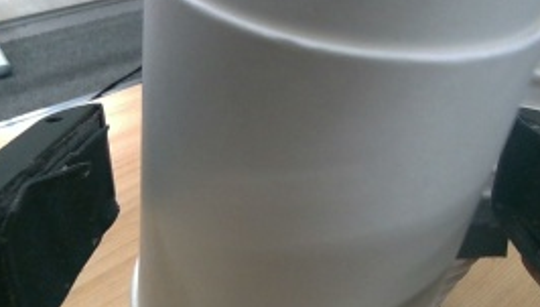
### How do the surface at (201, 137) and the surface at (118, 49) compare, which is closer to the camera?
the surface at (201, 137)

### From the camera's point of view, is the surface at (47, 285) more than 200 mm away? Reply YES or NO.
NO

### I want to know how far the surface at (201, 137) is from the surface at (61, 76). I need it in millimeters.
about 1450 mm

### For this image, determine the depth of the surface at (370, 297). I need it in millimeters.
about 87 mm

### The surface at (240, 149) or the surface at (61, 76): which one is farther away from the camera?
the surface at (61, 76)

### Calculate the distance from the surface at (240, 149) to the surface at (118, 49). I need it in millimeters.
about 1557 mm

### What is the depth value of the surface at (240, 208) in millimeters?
about 76 mm

